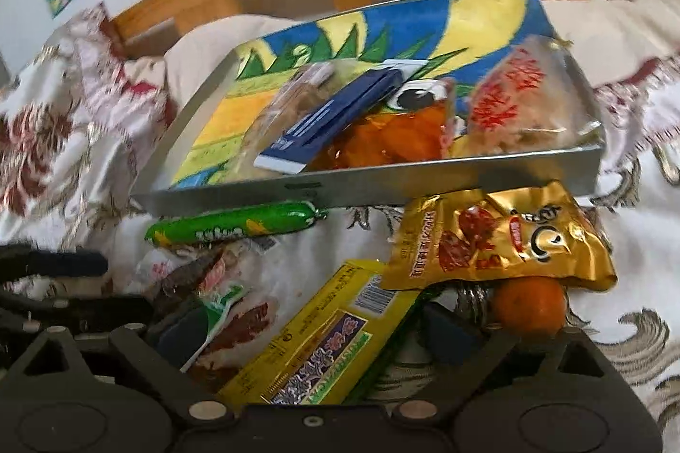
Query: Tracing a straight line with your finger from the fish packet seen at (x=204, y=279) toward the yellow bar, do you move right or left?
Result: right
Query: With y measured upward from the image's bottom edge, which of the fish packet seen at (x=204, y=279) or the yellow bar comes first when sorting by y ascending?
Result: the yellow bar
Query: Should I tell a person facing the camera to turn to their right from the gold packet seen at (x=496, y=243) to find the sausage?
Result: yes
Query: To pass between the gold packet seen at (x=496, y=243) and the yellow bar without going around either, which side of the gold packet seen at (x=496, y=243) should the fingers skim past, right or left?
Result: left
Query: A person facing the same way as the camera: which side of the tangerine seen at (x=530, y=305) is the sausage on for them, left or right?
Result: left
Query: In a nearest-first ordering of the sausage and the gold packet seen at (x=496, y=243) by distance from the camera, would placing the gold packet seen at (x=496, y=243) second be wrong or correct?
Result: wrong
